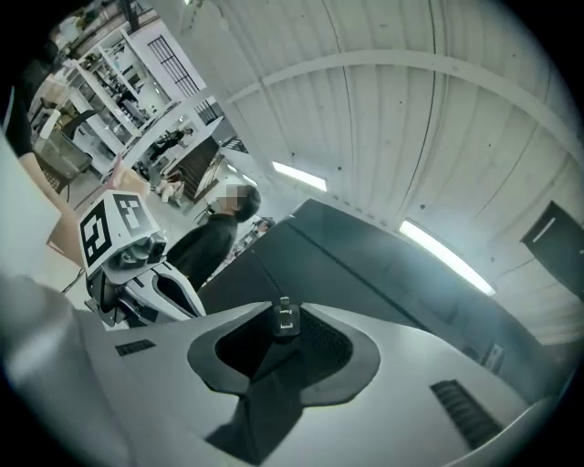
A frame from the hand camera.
### Between the spot at pixel x=407, y=191 and the spot at pixel x=249, y=141, what's closest to the camera?
I'd say the spot at pixel x=407, y=191.

### Between the spot at pixel x=224, y=165 and the spot at pixel x=338, y=138, what's closest to the camera?
I'd say the spot at pixel x=338, y=138.

### Between the spot at pixel x=380, y=267 and the spot at pixel x=313, y=190, what's closest to the camera?
I'd say the spot at pixel x=380, y=267.

